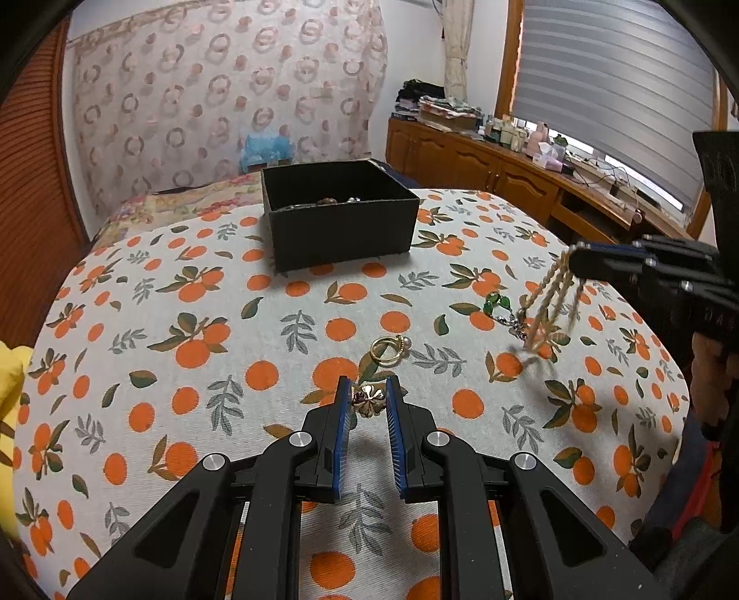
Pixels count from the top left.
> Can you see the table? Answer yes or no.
Yes
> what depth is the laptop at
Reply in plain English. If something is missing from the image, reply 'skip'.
skip
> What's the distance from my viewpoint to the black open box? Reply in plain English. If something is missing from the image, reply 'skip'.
It's 21.4 centimetres away.
